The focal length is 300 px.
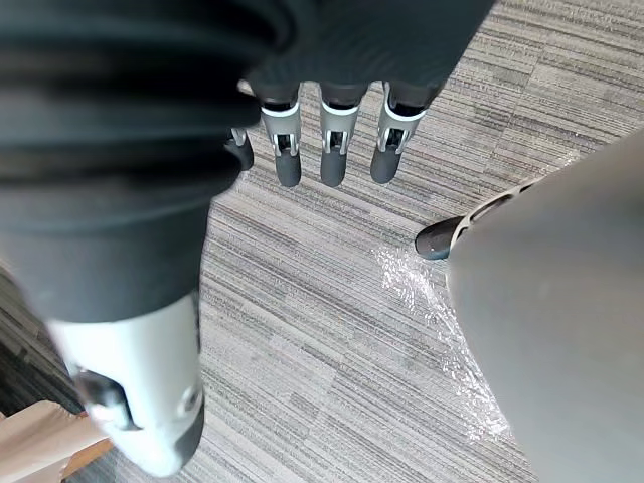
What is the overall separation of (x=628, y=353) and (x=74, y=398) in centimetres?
114.8

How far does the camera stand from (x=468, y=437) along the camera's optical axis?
557 mm

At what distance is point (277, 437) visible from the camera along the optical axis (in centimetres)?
67.9

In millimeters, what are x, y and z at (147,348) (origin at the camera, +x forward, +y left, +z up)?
(61, 34, -19)

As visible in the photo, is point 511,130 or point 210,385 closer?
point 511,130

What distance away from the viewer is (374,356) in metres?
0.61

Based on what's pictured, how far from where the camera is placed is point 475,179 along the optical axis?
0.55 meters

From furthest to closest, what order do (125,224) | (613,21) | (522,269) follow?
1. (613,21)
2. (522,269)
3. (125,224)

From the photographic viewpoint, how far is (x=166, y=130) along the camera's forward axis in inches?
1.83

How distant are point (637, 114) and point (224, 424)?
0.99 meters

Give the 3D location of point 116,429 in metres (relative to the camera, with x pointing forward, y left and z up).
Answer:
(0.067, 0.044, -0.039)

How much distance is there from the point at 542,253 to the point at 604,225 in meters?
0.02

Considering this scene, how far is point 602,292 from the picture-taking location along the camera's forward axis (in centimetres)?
9.3

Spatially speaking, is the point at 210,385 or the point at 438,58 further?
the point at 210,385

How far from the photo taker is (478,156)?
0.54 meters

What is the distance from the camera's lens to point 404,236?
588 millimetres

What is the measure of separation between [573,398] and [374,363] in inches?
21.41

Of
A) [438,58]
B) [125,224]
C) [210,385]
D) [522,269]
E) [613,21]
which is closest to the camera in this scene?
[125,224]

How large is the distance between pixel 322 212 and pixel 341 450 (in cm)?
49.8

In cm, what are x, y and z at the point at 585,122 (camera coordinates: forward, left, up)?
(49.1, -44.3, 21.5)

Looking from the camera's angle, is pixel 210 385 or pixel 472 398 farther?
pixel 210 385

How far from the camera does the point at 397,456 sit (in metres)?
0.60

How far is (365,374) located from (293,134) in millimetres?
569
